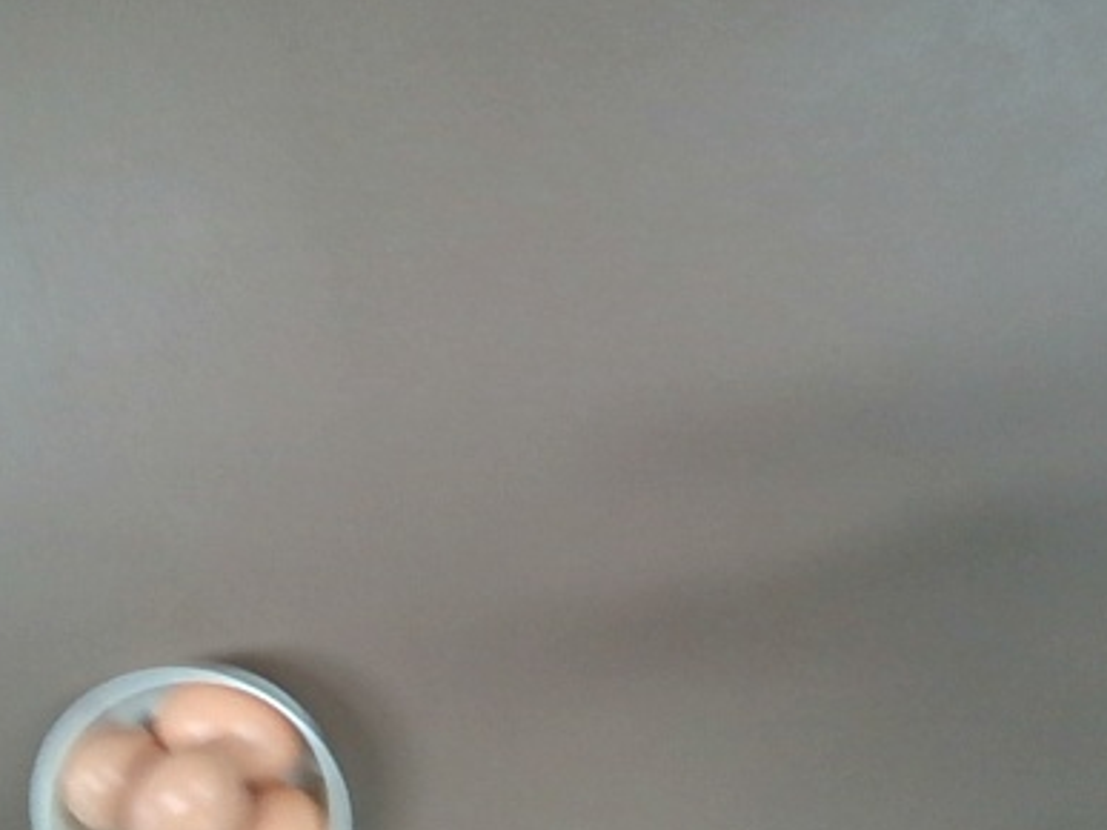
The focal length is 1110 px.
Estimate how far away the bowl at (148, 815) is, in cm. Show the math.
Actual span ≈ 12.3 cm
Endpoints: (32, 815), (350, 815)
Apparent span = 350 - 32 = 318 px
Distance = focal length * actual span / apparent span = 1110 * 12.3 / 318 = 42.9 cm
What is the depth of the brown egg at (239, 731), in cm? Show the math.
Actual span ≈ 5.9 cm
Endpoints: (160, 701), (301, 756)
Apparent span = sqrt((301 - 160)^2 + (756 - 701)^2) = 151 px
Distance = focal length * actual span / apparent span = 1110 * 5.9 / 151 = 43.4 cm
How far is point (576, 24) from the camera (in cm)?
43.1
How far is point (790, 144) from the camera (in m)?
0.438
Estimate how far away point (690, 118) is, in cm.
43.6
